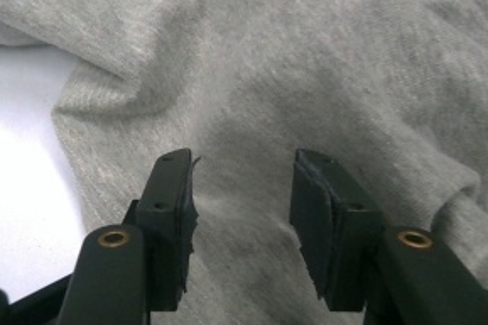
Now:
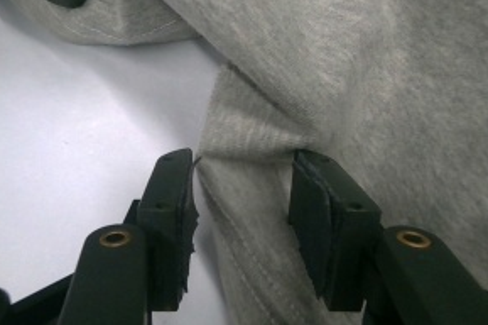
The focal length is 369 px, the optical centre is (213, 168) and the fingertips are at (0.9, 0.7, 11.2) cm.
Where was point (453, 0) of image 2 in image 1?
out of view
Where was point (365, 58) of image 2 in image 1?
[173, 30]
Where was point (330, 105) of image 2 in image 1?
[142, 71]
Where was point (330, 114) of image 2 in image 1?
[144, 77]
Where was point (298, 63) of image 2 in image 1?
[113, 44]
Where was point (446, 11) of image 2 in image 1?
out of view
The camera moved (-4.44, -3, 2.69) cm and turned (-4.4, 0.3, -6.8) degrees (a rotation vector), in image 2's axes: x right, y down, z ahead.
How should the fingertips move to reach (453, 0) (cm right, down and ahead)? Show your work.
Same point in image 1: out of view, so can't triangulate
Depth ~ 9.3 cm
Right of the camera = (x - centre x) * depth / focal length = (453 - 213) * 9.3 / 369 = 6.0 cm
Down from the camera = (y - centre y) * depth / focal length = (0 - 168) * 9.3 / 369 = -4.2 cm
Offset = (right, down, depth) - fingertips = (6.0, -4.2, 9.3) - (0.9, 0.7, 11.2) = (5.1, -4.9, -1.9) cm
Between the fingers? no
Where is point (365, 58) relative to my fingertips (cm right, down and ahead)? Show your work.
Same point in image 1: (173, 30)
Lens distortion: small
With the camera's turn undone = (173, 30) rotated by (4.4, -0.3, 6.8) degrees = (189, -7)
Disparity in x = 189 - 365 = -176 px
Pixels from centre = 189 - 213 = -24 px
Depth = (focal length * move right - pixels from centre * move ahead) / disparity = (369 * (-4.44) - (-24) * 2.69) / (-176) = (-1638.36 - (-64.56)) / (-176) = -1573.8 / (-176) = 8.9 cm
Right of the camera = (x - centre x) * depth / focal length = (365 - 213) * 8.9 / 369 = 3.7 cm
Down from the camera = (y - centre y) * depth / focal length = (58 - 168) * 8.9 / 369 = -2.7 cm
Offset = (right, down, depth) - fingertips = (3.7, -2.7, 8.9) - (0.9, 0.7, 11.2) = (2.8, -3.4, -2.3) cm
Between the fingers? no
